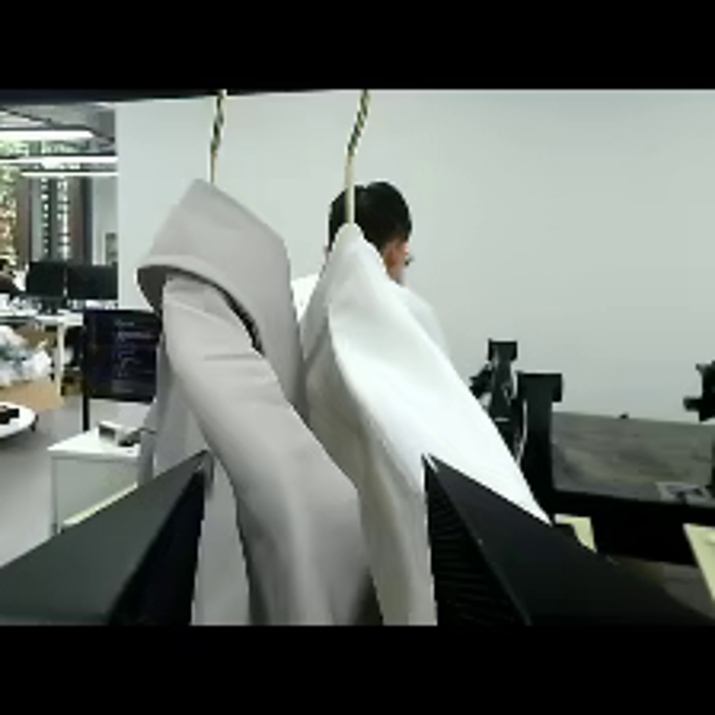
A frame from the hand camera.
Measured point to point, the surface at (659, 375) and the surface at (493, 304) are 0.80m apart.
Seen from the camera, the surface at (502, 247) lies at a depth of 3.38m.
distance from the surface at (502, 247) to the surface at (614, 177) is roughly 0.56m
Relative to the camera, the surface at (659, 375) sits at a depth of 3.31m.
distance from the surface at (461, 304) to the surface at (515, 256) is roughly 0.32m
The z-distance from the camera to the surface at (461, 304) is 3.44m.
